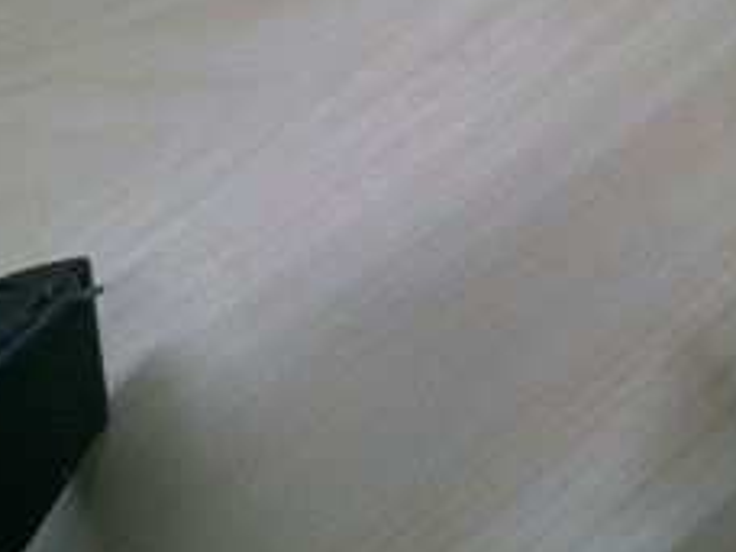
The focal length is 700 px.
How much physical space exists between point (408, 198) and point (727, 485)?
0.200 feet

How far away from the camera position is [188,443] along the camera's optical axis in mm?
97

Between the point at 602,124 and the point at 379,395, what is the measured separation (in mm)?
60

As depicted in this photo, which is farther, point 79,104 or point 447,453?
point 79,104

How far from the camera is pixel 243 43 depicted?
125 mm

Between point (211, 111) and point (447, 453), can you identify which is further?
point (211, 111)

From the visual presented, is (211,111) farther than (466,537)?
Yes

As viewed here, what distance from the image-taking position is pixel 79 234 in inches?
4.34

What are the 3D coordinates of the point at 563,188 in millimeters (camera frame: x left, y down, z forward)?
(-31, -14, 112)

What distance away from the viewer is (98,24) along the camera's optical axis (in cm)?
12.8

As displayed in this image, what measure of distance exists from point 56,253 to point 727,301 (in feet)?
0.336

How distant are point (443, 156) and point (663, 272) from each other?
0.127 feet

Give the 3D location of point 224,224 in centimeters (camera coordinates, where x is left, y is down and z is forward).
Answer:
(2.3, -0.8, 11.1)

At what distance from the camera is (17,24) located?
128 mm

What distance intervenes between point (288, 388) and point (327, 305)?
0.014 metres

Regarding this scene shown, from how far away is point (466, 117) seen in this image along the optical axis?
118 millimetres

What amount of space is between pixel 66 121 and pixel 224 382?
5.5 centimetres

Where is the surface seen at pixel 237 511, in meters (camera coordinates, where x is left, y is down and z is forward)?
(0.017, 0.031, 0.093)

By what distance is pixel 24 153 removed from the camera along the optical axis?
0.117m

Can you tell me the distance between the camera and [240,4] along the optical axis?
129mm

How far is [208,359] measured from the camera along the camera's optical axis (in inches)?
4.01
